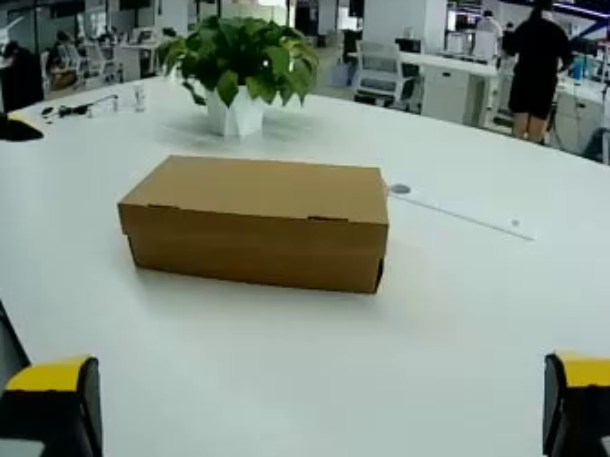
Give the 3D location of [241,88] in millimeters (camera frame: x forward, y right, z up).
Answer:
(838, -150, 322)

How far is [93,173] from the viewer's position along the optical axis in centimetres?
69.6

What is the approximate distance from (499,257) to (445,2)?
20.666 feet

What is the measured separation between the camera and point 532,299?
39.6cm

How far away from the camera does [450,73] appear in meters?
2.934

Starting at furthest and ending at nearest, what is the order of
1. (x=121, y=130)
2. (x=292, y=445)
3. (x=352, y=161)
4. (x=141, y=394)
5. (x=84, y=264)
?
(x=121, y=130)
(x=352, y=161)
(x=84, y=264)
(x=141, y=394)
(x=292, y=445)

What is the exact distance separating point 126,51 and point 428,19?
4.945 metres

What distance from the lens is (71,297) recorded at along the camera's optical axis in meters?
0.384

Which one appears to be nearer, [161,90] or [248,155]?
[248,155]

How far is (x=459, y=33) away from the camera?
4.987 meters

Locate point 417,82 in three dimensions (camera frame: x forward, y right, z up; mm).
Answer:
(3402, 1090, 1398)

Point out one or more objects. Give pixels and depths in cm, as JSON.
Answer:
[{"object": "potted green plant", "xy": [243, 64], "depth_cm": 78.4}, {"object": "table", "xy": [337, 456], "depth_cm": 25.1}, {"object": "box", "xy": [255, 219], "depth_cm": 38.5}]

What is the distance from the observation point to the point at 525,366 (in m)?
0.311

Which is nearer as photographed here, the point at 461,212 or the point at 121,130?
the point at 461,212

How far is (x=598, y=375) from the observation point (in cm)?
7.7

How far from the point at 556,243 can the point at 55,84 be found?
659.4 cm

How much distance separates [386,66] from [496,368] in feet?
11.350

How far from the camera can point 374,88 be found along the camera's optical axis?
344.3 centimetres
